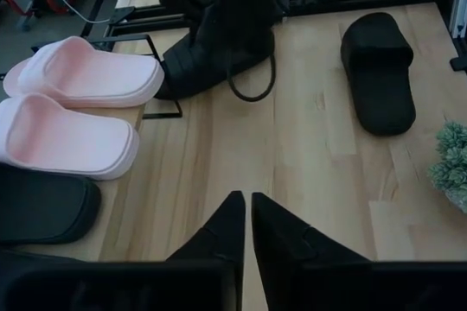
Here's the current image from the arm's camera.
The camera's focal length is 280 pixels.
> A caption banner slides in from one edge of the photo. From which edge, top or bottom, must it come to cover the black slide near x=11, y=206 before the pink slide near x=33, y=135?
bottom
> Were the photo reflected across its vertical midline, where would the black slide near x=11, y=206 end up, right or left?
right
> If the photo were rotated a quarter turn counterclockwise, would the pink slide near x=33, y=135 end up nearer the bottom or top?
bottom
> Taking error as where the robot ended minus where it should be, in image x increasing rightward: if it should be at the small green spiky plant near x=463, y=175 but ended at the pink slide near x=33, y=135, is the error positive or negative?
negative
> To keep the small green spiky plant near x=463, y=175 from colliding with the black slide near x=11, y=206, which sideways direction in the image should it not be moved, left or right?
left
